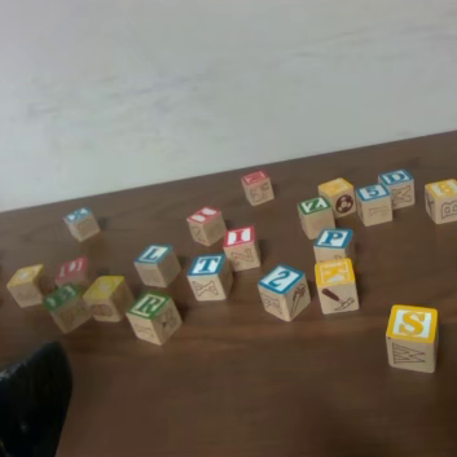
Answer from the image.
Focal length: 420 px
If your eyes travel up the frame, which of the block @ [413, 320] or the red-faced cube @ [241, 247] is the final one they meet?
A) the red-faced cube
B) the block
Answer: A)
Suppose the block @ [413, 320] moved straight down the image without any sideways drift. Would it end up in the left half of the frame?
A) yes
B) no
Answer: B)
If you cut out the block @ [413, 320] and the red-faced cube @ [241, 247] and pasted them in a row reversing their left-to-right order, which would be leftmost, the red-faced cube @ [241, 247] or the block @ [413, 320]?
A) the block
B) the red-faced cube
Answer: A)
